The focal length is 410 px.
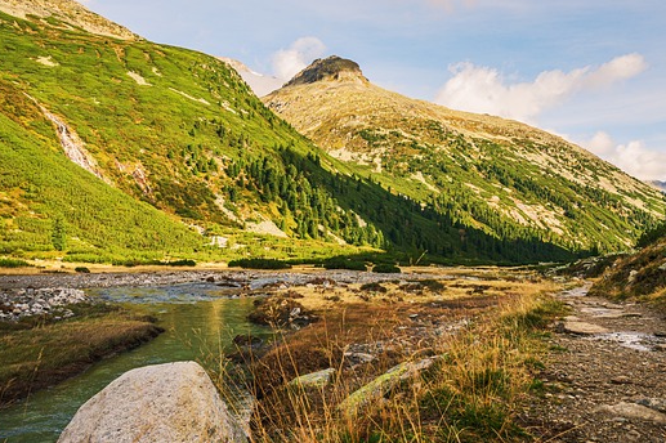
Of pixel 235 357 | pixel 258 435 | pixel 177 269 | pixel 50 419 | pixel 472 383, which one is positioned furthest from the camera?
pixel 177 269

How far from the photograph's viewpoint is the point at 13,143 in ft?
249

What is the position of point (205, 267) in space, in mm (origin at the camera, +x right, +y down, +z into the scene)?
(-19273, 6958, 63408)

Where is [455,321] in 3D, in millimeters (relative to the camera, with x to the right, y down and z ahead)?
(5509, 4461, 17926)

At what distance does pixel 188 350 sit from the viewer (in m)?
16.1

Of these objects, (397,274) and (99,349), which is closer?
(99,349)

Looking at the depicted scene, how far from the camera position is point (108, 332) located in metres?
17.4

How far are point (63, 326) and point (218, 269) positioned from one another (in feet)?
139

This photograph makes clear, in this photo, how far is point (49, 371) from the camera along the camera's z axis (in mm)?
12941

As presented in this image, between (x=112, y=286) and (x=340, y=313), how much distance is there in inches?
996

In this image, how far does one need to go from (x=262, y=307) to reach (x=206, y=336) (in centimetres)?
746

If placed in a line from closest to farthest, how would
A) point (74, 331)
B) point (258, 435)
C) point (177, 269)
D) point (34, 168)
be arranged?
point (258, 435), point (74, 331), point (177, 269), point (34, 168)

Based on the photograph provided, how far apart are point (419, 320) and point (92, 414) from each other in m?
15.9

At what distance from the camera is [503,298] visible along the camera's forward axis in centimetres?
2612

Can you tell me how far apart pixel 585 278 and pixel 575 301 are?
2804 centimetres

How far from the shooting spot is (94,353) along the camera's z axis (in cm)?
1520

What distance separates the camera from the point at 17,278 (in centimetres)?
3958

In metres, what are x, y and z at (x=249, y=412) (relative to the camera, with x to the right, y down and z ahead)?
(-1.61, 3.73, 8.12)

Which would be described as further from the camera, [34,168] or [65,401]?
[34,168]

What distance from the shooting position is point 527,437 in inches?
176

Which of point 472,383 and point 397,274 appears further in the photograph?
point 397,274

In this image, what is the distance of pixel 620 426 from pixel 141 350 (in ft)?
52.1

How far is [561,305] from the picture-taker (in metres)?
16.6
